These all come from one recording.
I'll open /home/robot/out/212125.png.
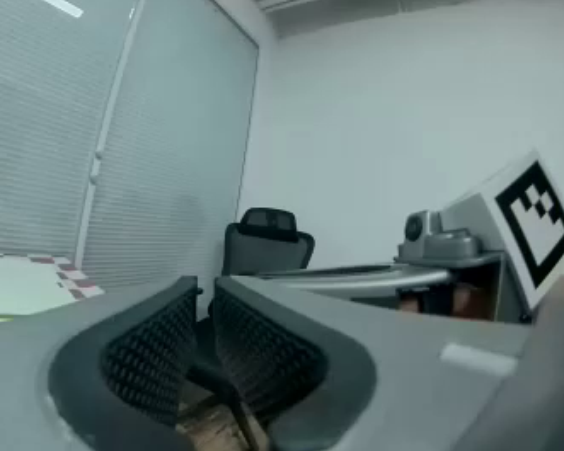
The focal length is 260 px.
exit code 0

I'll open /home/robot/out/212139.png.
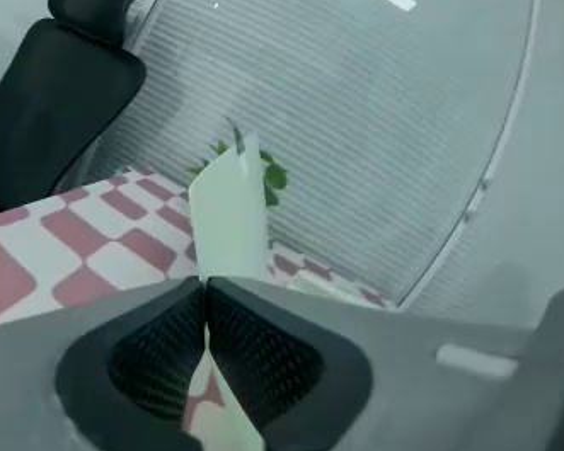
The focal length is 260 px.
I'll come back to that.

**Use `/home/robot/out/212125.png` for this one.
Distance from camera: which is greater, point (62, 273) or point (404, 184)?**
Looks like point (404, 184).

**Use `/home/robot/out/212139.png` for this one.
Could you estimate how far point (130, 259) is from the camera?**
Around 31.0 cm.

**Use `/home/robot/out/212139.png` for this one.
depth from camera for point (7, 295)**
That's 15.2 cm.

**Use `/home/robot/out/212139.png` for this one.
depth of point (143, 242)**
35.7 cm, roughly.

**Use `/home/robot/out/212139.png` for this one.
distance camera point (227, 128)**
Close to 62.8 cm.

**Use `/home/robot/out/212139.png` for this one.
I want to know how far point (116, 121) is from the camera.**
I'd say 58.8 cm.

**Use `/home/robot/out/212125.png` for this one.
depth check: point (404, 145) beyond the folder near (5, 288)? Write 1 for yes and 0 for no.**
1

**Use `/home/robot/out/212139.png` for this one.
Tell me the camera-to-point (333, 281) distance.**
The camera is 68.7 cm from point (333, 281).

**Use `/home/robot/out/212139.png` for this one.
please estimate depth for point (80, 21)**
The camera is 35.9 cm from point (80, 21).

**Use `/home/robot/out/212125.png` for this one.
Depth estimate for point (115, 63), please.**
I'd say 79.2 cm.

